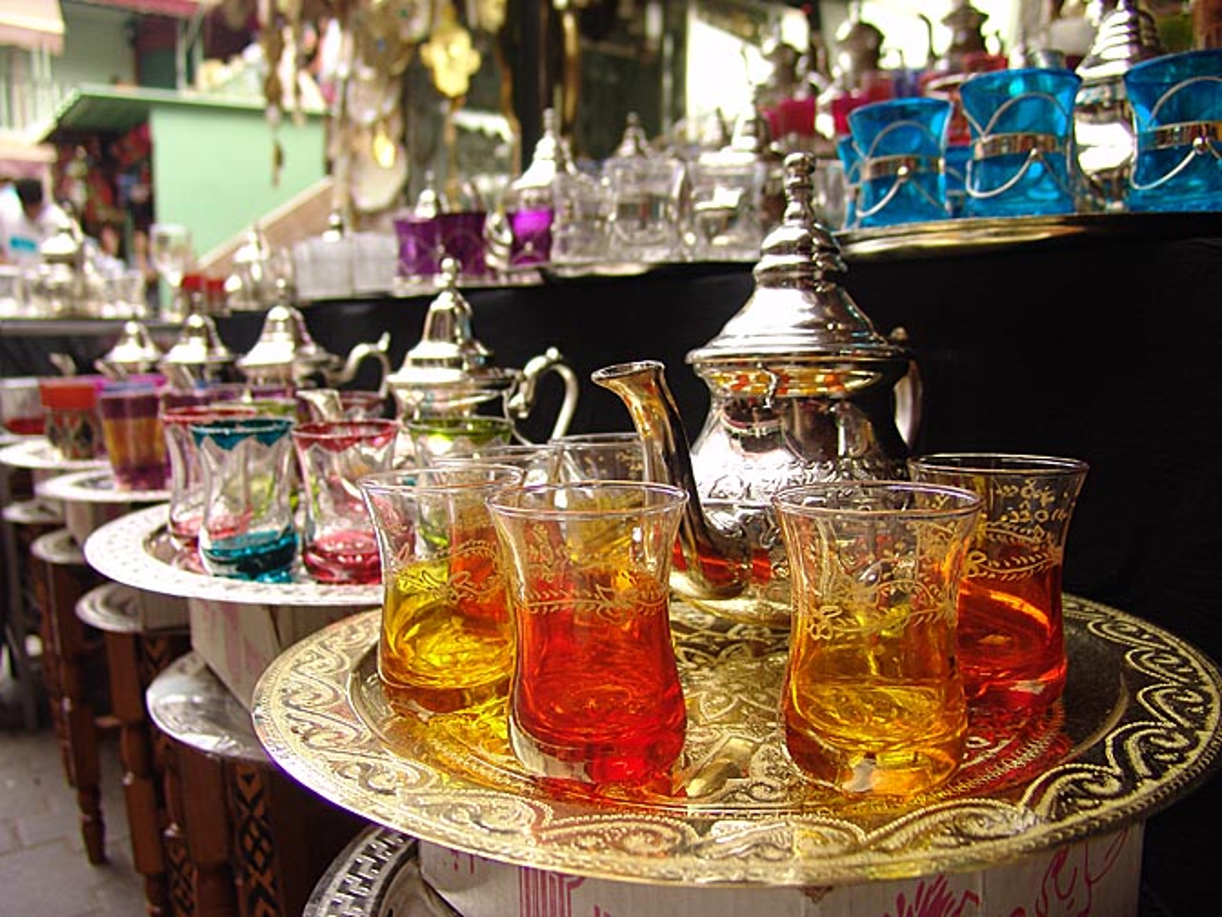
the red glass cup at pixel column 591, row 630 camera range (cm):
46.4
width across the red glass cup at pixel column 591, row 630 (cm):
4.9
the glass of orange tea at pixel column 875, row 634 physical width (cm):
5.0
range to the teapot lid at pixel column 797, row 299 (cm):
56.3
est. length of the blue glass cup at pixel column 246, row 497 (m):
0.083
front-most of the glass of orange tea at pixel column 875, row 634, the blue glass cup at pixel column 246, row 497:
glass of orange tea
